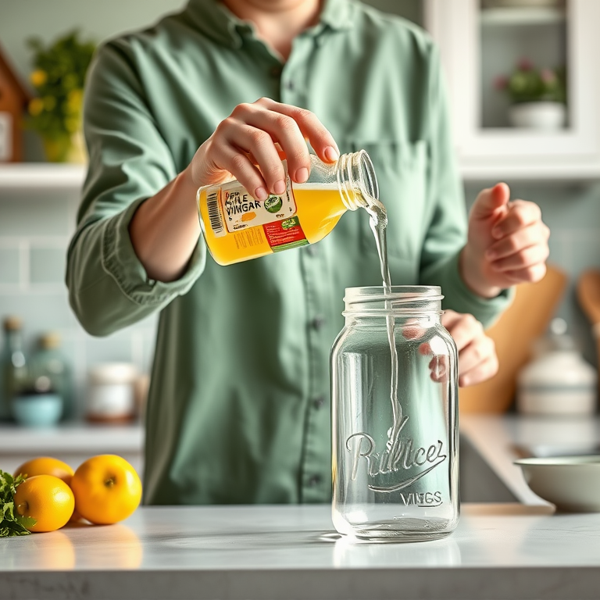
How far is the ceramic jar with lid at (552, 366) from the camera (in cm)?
257.0
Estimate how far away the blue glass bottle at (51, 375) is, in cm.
267.8
